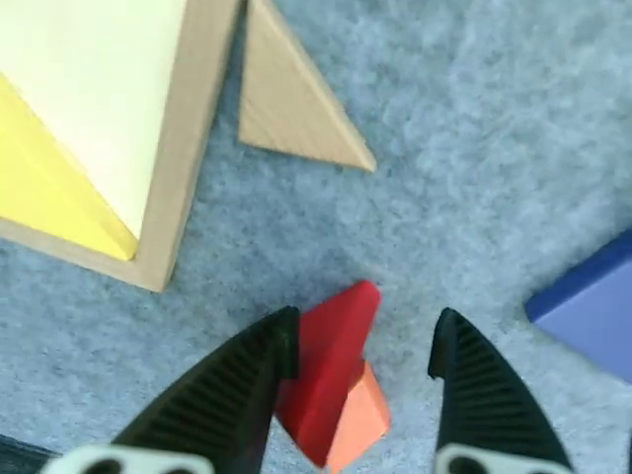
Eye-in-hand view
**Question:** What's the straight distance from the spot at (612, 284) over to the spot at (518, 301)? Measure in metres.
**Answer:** roughly 0.026 m

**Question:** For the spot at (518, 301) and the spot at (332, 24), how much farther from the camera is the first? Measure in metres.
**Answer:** roughly 0.042 m

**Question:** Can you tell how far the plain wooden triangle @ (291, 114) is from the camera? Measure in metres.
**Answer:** roughly 0.101 m

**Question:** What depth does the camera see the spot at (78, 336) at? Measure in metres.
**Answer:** roughly 0.174 m

